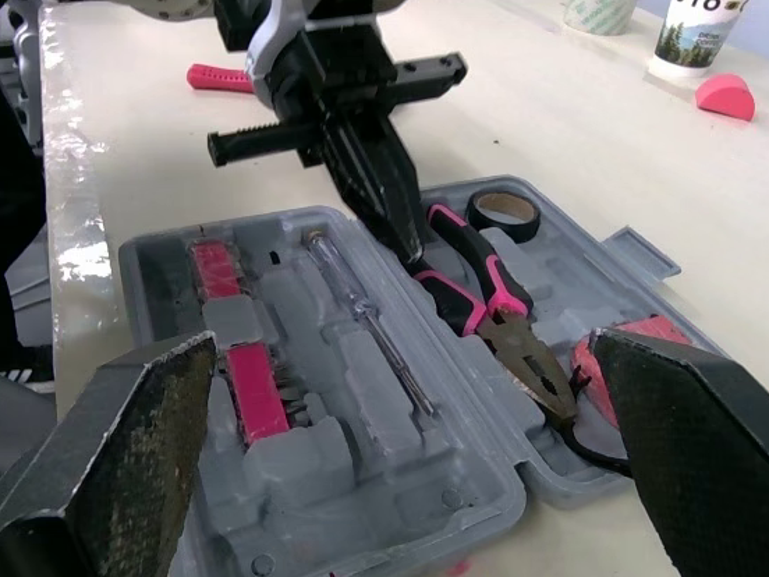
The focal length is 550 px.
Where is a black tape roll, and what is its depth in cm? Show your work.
Pixel: (505, 208)
Opposite edges: (469, 203), (539, 225)
Apparent span = sqrt((539 - 469)^2 + (225 - 203)^2) = 73 px
True span: about 4.1 cm
Distance from the camera = focal length * true span / apparent span = 550 * 4.1 / 73 = 30.9 cm
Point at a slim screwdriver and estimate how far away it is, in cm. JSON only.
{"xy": [367, 317], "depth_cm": 25.5}
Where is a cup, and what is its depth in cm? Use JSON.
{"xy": [708, 22], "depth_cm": 51.6}
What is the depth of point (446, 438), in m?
0.21
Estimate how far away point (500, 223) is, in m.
0.31
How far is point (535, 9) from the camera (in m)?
0.72
